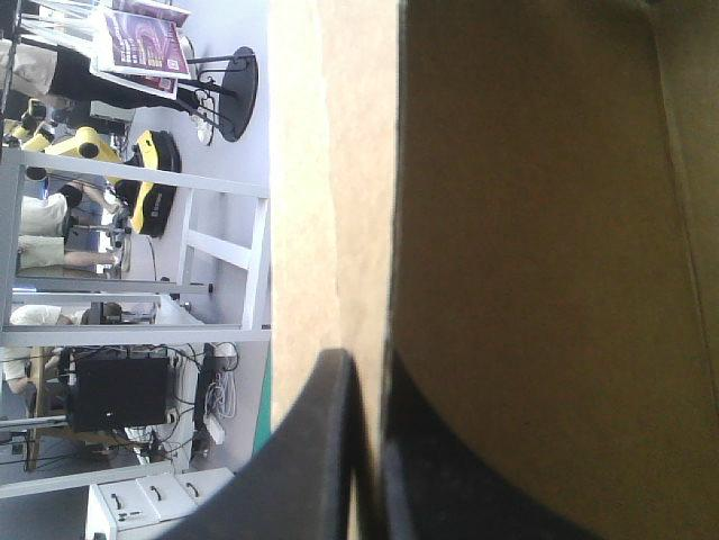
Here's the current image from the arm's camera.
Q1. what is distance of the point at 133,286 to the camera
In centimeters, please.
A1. 293.9cm

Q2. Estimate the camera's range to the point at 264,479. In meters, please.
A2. 0.072m

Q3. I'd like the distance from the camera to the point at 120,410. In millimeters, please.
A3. 2563mm

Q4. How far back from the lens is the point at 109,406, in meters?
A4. 2.531m

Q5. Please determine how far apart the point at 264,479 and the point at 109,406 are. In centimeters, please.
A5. 278.6cm

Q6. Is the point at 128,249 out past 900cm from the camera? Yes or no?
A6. no

